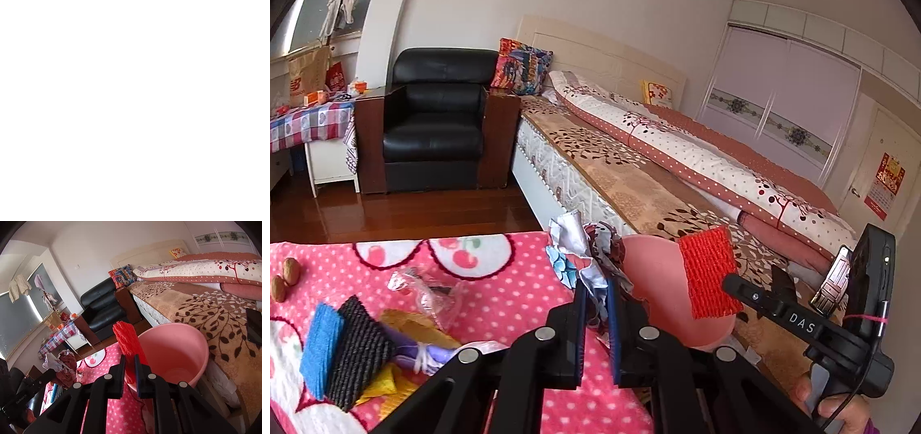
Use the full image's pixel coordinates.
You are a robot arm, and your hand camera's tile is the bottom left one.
Depth-wise, of the bed located at x=212, y=312 and the pink bucket located at x=177, y=352, the nearer is the bed.
The spot at x=197, y=322 appears at a camera distance of 27.1 centimetres.
Taking depth into account, the bed located at x=212, y=312 and the spot at x=60, y=323 are 223.2 centimetres apart.
From the viewpoint of this photo, the spot at x=138, y=345 is 13.3 centimetres away.
The spot at x=78, y=323 lies at roughly 133.5 centimetres from the camera.
The pink bucket located at x=177, y=352 and the spot at x=81, y=279 are 206.8 centimetres apart.
Depth-wise, the spot at x=81, y=279 exceeds the spot at x=144, y=310 by 56.2 centimetres.
